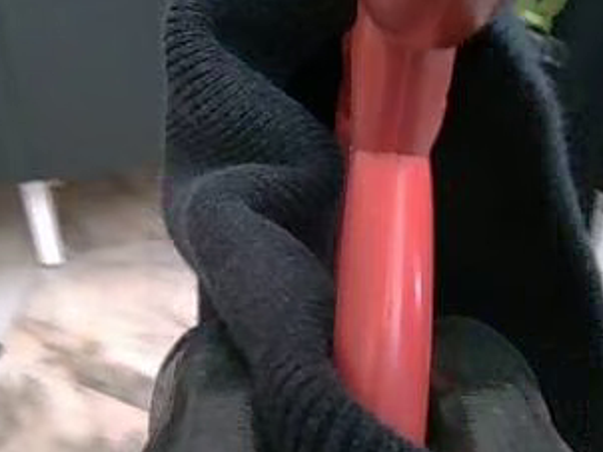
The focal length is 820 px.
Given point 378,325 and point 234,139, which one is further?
point 234,139

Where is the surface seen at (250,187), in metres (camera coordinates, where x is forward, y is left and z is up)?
(0.092, 0.006, 0.004)

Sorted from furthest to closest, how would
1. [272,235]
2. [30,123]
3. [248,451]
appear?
[30,123] > [272,235] > [248,451]

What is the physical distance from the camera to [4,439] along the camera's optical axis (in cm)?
98.8

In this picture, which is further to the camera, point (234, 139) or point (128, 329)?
point (128, 329)

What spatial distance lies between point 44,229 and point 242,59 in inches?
46.00

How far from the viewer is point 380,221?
70mm

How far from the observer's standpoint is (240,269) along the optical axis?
0.08m

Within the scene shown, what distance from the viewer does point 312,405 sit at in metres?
0.06

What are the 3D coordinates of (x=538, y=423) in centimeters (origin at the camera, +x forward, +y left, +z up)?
(6.9, -2.0, -1.7)

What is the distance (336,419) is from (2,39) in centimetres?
102.3

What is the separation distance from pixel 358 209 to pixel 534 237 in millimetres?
35

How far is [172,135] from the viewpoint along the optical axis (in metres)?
0.10

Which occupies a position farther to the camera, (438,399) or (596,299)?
(596,299)

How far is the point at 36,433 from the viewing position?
0.99 m

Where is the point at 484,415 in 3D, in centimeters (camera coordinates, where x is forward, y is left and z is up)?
(6.8, -1.6, -1.6)

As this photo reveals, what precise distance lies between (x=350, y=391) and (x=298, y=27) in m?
0.05

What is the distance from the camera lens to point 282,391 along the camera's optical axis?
2.56 inches

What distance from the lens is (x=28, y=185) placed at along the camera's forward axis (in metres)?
1.16

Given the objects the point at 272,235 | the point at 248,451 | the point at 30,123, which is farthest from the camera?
the point at 30,123

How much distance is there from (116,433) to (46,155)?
0.38 metres

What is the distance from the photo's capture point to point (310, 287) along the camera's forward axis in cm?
7.8
